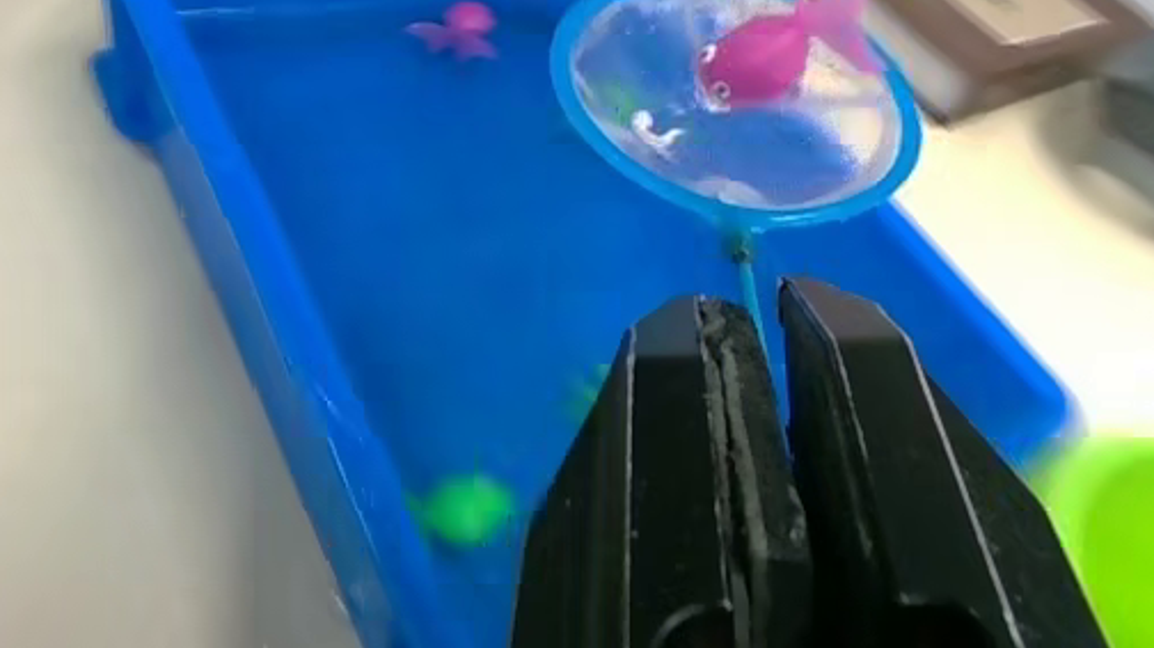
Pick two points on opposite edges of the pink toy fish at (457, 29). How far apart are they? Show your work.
Real span ≈ 3.1 cm
Edge pixels: (406, 29), (488, 29)
Span in pixels = 488 - 406 = 82 px
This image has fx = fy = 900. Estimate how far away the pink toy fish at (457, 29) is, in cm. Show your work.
Depth = focal length · real span / span in pixels = 900 · 3.1 / 82 = 34.0 cm
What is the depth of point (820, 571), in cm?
6.5
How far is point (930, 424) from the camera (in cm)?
6.8
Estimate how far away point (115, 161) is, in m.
0.28
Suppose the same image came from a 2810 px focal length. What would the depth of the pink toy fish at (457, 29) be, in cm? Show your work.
Depth = focal length · real span / span in pixels = 2810 · 3.1 / 82 = 106.2 cm
